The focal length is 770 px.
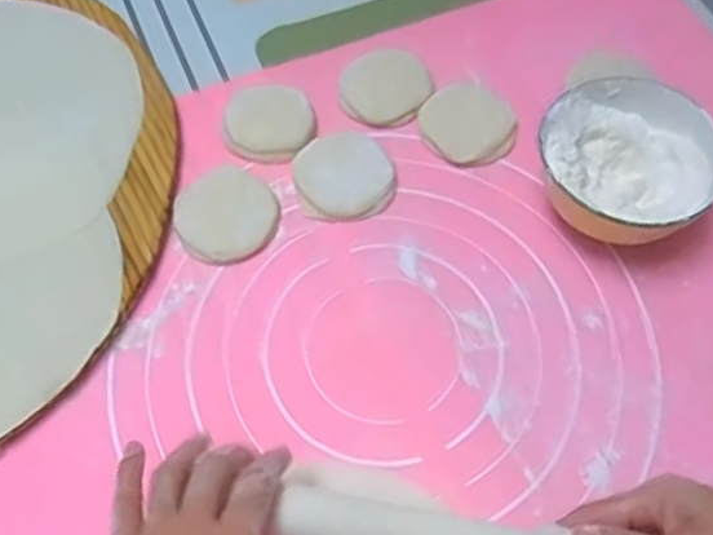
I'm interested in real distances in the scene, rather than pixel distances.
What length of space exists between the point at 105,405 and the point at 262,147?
0.703ft

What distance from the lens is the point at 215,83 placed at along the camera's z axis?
0.617 m

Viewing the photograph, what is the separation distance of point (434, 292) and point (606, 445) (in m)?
0.145

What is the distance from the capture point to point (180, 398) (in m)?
0.486

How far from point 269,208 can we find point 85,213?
126 mm

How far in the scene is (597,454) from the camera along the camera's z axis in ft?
1.517

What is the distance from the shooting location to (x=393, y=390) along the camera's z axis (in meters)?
0.484

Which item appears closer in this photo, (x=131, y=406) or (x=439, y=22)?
(x=131, y=406)

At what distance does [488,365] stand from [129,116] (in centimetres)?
31.5

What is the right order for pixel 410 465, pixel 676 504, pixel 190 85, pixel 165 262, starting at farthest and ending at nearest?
pixel 190 85
pixel 165 262
pixel 410 465
pixel 676 504

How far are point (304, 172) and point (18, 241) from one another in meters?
0.200

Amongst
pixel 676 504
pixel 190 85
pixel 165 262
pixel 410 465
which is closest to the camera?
pixel 676 504

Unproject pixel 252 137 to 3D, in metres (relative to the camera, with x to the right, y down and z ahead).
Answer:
(-0.075, -0.094, 0.570)

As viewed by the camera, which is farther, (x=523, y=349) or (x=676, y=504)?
(x=523, y=349)

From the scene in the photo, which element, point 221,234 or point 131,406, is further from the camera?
point 221,234

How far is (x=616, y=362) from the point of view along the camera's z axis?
0.492 meters

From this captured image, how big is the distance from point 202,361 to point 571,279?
0.253 m

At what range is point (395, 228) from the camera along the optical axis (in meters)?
0.541

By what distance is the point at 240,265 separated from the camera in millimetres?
529

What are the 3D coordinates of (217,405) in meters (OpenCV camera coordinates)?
(-0.087, 0.086, 0.482)

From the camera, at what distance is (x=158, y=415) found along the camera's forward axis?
0.479 m

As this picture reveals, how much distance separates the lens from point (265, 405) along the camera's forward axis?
0.481m

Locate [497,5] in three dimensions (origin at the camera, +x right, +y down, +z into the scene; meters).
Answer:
(0.116, -0.213, 0.650)
